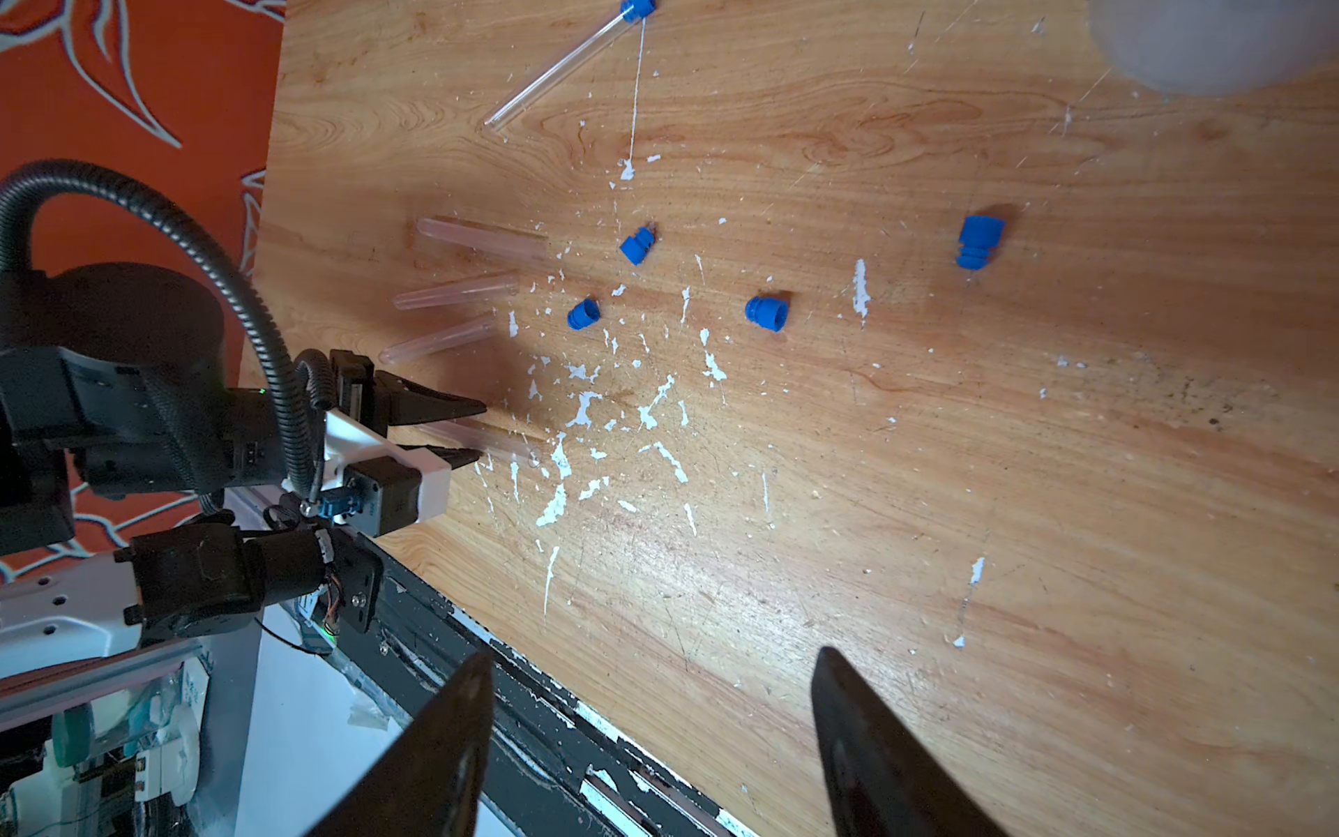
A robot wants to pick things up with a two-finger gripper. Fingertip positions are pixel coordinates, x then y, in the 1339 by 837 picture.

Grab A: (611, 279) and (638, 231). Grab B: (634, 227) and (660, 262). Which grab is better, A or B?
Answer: B

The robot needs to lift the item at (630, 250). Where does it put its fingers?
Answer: [[630, 230], [658, 267]]

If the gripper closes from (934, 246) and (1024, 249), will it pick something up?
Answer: Yes

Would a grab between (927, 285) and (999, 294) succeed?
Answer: No

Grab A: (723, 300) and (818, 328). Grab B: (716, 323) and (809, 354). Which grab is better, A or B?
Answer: A

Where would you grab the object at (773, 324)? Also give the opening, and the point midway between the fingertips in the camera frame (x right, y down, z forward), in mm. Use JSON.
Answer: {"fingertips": [[758, 349], [779, 279]], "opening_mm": 38, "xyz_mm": [66, -50, 271]}

